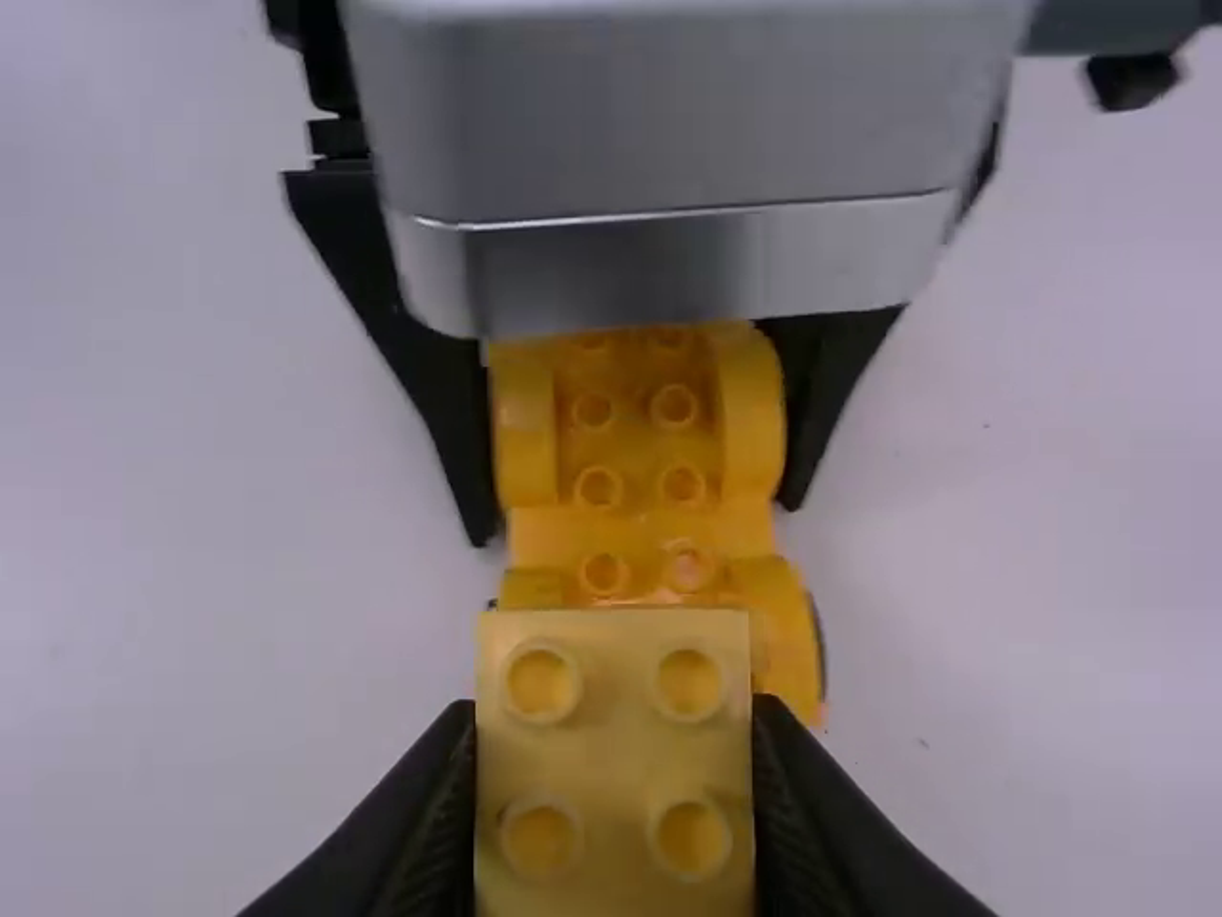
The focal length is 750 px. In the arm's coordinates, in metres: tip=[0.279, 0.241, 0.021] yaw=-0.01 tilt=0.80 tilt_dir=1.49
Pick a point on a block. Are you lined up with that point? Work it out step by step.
Block: at (615, 767)
Where the gripper would land if lowered straight down: (618, 742)
Gap right in the picture ≈ -0.001 m
Gap up in the picture ≈ -0.002 m
Picture right, in the arm's axes = (cos(yaw), sin(yaw)) = (cos(-0.01), sin(-0.01)) = (1.000, -0.010)
Picture up, in the arm's axes = (-sin(yaw), cos(yaw)) = (0.010, 1.000)
Move = gap right · picture right + gap up · picture up = -0.001 · (1.000, -0.010) + (-0.002) · (0.010, 1.000) = (-0.001, -0.002) m
Goal = tip + move = (0.279, 0.241) + (-0.001, -0.002) = (0.278, 0.239) m
Distance to move = √((-0.001)² + (-0.002)²) = 0.002 m
Lined up (within 0.02 m)? 0.002 < 0.02, so yes
